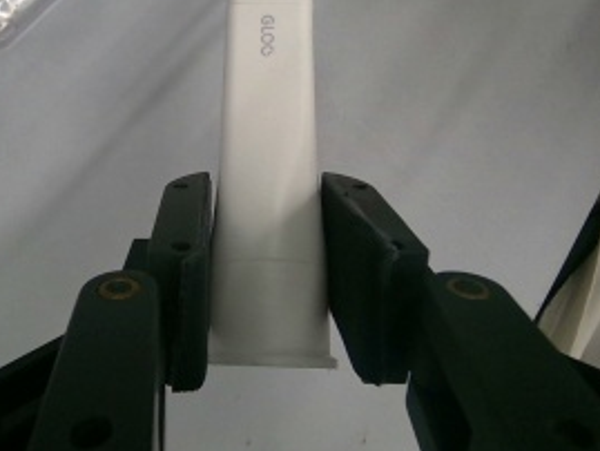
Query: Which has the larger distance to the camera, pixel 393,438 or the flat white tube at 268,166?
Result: Looks like pixel 393,438.
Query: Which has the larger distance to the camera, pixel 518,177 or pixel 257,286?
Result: Looks like pixel 518,177.
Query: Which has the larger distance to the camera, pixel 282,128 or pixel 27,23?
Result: Looks like pixel 27,23.
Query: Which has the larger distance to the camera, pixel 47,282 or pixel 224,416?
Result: Looks like pixel 224,416.
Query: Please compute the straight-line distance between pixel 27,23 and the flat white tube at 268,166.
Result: ~10.3 cm
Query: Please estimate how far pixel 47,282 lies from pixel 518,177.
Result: roughly 18.8 cm
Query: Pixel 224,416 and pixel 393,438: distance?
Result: About 6.4 cm apart.
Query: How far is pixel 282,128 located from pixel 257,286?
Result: My estimate is 2.8 cm.
